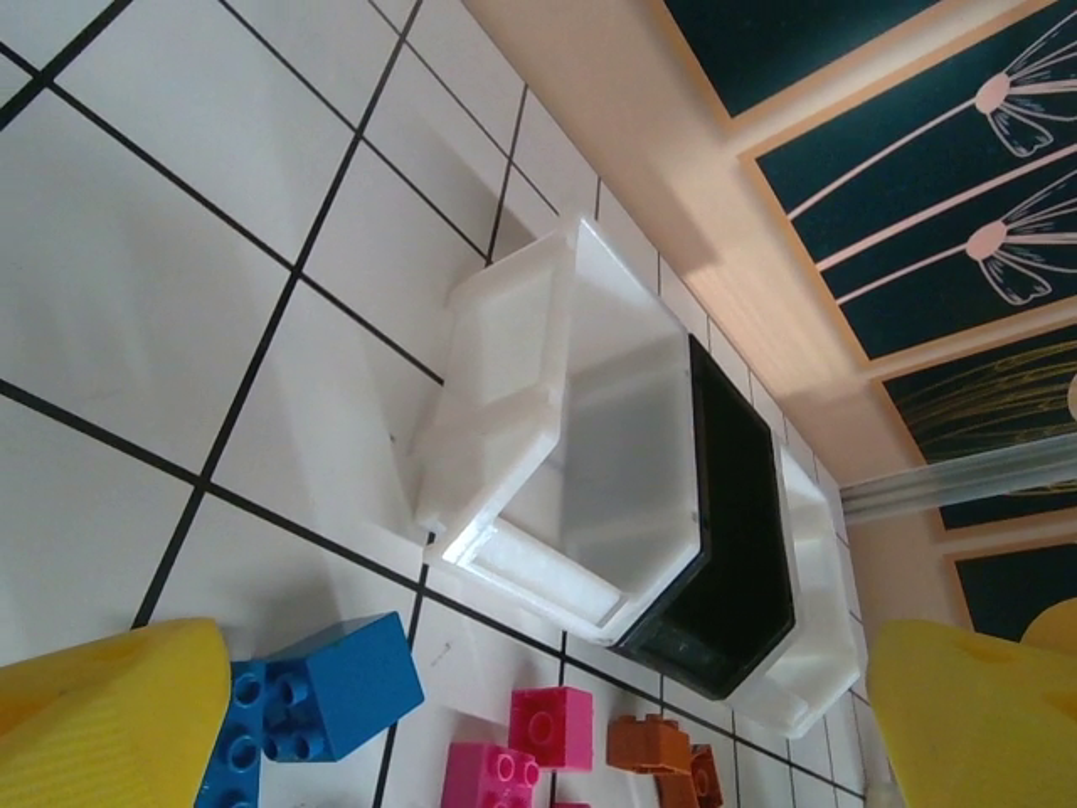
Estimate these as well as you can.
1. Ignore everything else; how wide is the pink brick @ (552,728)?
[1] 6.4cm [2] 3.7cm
2
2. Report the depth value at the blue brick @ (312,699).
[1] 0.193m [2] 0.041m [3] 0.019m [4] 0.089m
1
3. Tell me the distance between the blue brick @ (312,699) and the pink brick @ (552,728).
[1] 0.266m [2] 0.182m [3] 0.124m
3
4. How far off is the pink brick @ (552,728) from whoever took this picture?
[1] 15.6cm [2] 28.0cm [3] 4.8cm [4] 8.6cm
2
